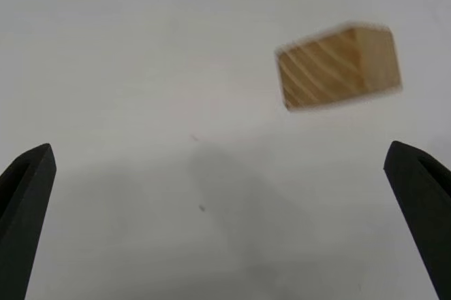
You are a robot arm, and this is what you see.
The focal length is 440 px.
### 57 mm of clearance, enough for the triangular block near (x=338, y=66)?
yes

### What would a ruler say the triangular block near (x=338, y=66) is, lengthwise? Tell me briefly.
Measured end to end, the triangular block near (x=338, y=66) is approximately 49 mm.

